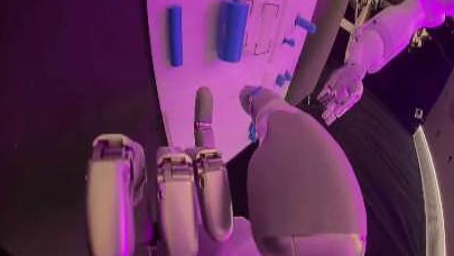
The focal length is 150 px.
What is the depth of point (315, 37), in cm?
41.1
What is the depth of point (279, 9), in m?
0.225
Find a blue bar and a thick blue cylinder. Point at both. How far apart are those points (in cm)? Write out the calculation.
Blue bar: pixel (175, 11), depth ≈ 11.3 cm
Thick blue cylinder: pixel (232, 15), depth ≈ 14.6 cm
Offset in the image plane ≈ 5.3 cm
Depth offset = 14.6 - 11.3 = 3.3 cm
Total distance = √(offset in the image plane² + depth offset²) = √(5.3² + 3.3²) = 6.2 cm
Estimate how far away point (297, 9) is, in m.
0.259
